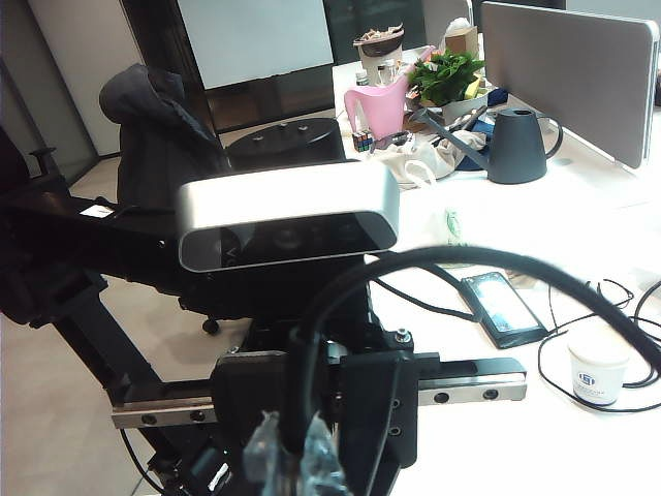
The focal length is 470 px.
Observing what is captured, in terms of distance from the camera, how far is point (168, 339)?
222.6 centimetres

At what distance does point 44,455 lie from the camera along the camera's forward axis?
1776mm

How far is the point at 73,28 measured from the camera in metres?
4.464

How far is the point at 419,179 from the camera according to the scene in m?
0.965

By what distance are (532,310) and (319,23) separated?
12.403 ft

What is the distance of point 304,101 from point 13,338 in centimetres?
316.3

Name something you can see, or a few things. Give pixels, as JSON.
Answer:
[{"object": "black cable", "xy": [333, 288]}]

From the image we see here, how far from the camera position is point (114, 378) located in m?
0.476

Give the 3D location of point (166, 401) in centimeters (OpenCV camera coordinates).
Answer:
(-7.4, 6.7, 20.4)

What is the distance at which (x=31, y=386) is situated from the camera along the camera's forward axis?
7.107 feet

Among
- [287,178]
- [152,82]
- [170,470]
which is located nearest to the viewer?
[287,178]

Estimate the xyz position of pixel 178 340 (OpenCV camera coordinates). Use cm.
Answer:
(-74.1, 44.0, 220.4)

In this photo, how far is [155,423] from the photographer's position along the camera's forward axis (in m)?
0.204

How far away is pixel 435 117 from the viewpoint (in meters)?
1.599

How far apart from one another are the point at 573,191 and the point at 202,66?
3787 millimetres

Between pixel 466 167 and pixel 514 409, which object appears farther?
pixel 466 167

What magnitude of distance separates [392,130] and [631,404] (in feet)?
4.083

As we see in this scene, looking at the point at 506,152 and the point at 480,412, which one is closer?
the point at 480,412
